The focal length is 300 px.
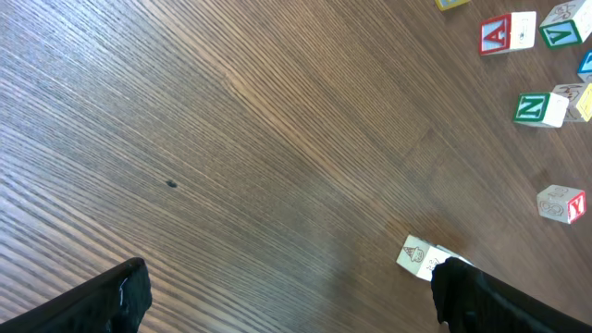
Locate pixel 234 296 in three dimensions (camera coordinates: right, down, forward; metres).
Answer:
(-0.049, 0.102, 0.236)

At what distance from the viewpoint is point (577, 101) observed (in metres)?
0.301

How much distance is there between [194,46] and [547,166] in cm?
39.9

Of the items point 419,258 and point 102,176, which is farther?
point 419,258

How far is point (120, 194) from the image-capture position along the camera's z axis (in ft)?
0.641

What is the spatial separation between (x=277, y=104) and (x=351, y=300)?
0.192 meters

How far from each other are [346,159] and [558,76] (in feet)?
0.907

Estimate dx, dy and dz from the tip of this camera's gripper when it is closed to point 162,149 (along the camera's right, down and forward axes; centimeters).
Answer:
(-8.8, -4.6, 10.4)

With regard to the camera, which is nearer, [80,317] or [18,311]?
[80,317]

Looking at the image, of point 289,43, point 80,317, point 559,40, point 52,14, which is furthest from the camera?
point 559,40

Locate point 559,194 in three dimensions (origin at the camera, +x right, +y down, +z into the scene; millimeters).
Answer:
(299, 31, 338)

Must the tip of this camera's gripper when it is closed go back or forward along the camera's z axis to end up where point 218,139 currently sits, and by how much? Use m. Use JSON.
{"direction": "forward", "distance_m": 0.116}

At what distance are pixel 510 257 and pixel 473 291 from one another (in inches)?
13.85

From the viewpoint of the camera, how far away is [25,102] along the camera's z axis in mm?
170

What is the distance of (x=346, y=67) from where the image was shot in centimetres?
23.6

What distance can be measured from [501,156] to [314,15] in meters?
0.249

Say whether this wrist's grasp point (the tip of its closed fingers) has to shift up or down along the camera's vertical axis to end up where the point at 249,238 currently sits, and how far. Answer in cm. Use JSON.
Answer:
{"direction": "down", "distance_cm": 2.1}

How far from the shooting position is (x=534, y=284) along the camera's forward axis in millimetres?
381

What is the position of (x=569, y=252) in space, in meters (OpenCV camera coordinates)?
(0.365, 0.115, 0.398)

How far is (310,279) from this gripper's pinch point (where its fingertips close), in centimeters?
17.6

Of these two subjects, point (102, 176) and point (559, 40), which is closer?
point (102, 176)

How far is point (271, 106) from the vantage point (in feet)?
0.724

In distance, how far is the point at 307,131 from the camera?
23.4 cm

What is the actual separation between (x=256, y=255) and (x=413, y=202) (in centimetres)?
15.4

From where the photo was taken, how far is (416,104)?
26.6 cm

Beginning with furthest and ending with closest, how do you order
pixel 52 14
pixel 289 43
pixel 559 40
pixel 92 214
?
pixel 559 40
pixel 289 43
pixel 92 214
pixel 52 14

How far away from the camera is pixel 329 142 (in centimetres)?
24.3
